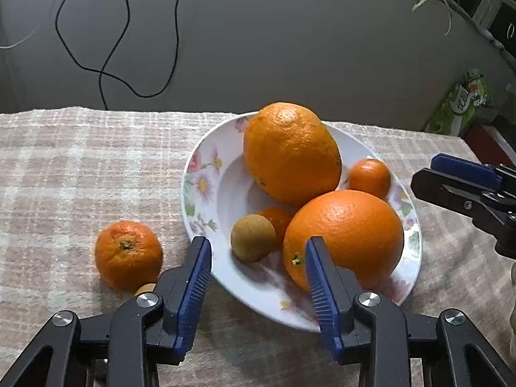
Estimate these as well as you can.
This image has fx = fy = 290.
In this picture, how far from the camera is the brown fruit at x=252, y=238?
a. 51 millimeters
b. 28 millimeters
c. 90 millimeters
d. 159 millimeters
d
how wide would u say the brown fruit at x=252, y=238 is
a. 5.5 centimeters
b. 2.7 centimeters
b
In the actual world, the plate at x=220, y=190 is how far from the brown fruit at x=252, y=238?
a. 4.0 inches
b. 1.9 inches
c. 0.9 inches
b
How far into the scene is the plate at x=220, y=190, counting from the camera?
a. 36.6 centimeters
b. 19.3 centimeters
b
